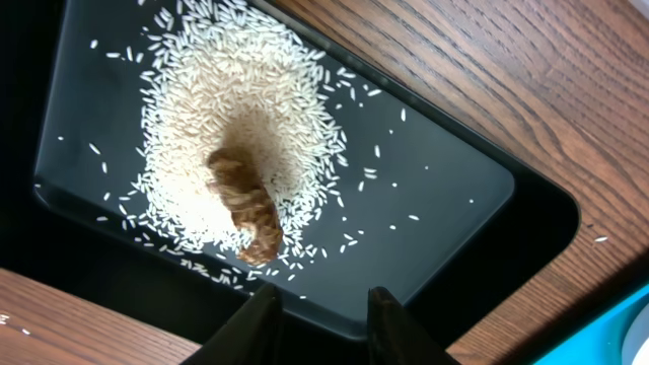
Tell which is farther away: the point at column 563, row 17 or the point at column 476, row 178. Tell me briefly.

That's the point at column 476, row 178.

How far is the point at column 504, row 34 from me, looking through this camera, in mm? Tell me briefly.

The point at column 504, row 34 sits about 154mm away.

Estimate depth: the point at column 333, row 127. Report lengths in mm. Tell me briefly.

The depth is 175mm.

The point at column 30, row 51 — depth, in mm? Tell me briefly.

About 158mm.

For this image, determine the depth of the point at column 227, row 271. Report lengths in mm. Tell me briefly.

It's roughly 224mm from the lens.

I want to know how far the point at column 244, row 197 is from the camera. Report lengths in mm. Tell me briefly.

Close to 160mm.

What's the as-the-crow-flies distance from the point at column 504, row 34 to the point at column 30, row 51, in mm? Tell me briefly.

The distance is about 227mm.

